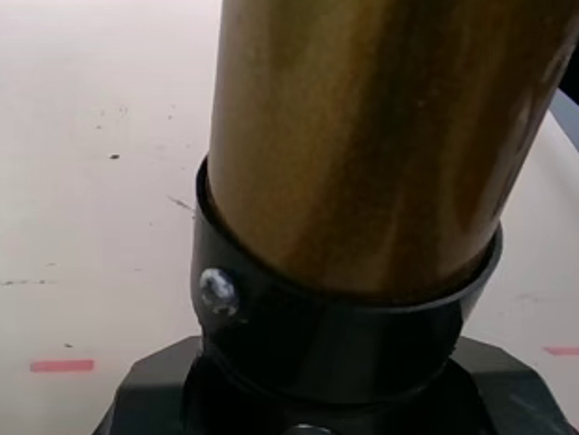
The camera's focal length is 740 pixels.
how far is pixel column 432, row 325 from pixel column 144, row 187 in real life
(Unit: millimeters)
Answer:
104 millimeters.
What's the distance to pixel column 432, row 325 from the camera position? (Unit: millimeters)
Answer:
69 millimeters.
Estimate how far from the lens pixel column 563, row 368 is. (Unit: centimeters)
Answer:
14.9 centimeters.
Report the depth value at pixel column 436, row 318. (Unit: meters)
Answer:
0.068 meters.
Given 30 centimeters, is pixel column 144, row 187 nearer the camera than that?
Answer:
Yep.
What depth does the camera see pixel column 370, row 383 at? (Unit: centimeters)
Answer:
7.2 centimeters.
